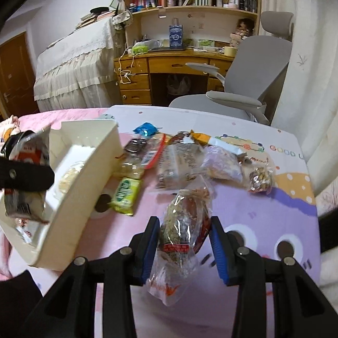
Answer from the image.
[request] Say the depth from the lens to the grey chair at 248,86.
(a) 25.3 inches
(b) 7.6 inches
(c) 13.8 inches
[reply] a
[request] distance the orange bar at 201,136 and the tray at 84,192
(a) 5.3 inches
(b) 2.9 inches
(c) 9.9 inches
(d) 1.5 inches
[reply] c
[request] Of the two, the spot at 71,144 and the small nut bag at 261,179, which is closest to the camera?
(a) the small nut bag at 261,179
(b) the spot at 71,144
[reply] a
